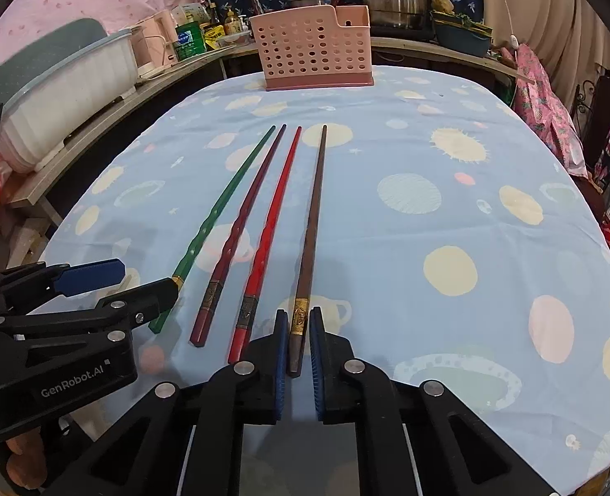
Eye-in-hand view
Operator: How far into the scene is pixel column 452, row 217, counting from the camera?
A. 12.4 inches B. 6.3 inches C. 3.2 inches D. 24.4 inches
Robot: B. 6.3 inches
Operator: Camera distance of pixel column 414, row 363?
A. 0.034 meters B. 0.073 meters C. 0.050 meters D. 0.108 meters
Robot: D. 0.108 meters
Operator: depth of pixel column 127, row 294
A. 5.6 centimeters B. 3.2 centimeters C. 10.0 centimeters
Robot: C. 10.0 centimeters
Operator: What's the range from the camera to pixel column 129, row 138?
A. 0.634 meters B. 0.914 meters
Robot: A. 0.634 meters
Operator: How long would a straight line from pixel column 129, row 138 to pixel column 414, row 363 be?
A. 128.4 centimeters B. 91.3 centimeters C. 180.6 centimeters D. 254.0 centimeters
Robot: B. 91.3 centimeters
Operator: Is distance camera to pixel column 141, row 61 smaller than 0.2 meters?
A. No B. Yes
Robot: A. No
